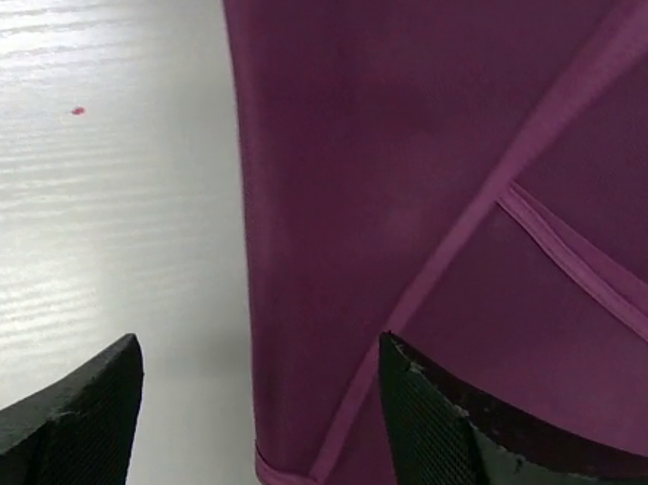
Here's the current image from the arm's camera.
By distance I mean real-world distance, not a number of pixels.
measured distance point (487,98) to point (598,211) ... 6.2 centimetres
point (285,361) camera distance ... 20.3 centimetres
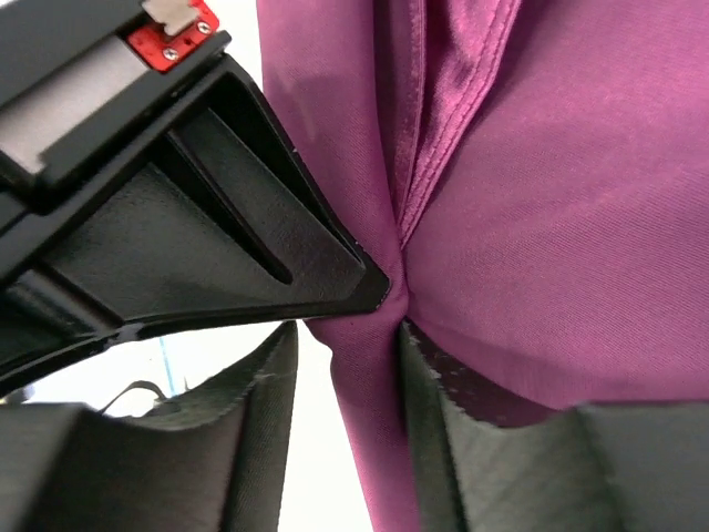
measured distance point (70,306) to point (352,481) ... 15.3 centimetres
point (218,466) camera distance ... 6.2 centimetres
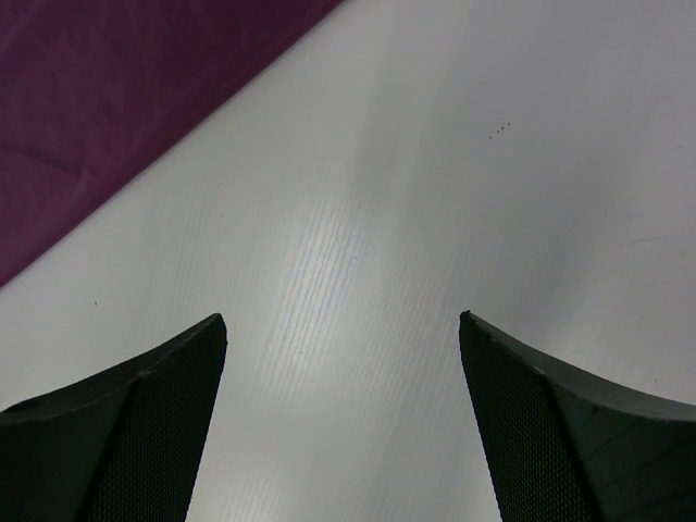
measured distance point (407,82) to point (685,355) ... 21.9 centimetres
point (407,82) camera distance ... 26.4 centimetres
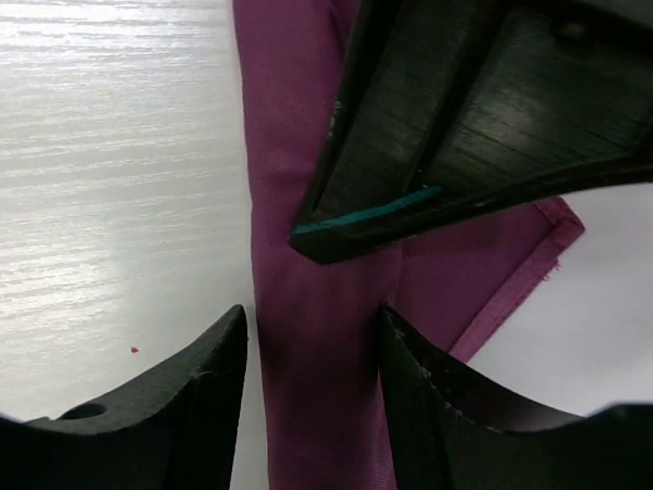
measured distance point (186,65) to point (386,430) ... 13.5 centimetres
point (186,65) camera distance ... 14.2 centimetres
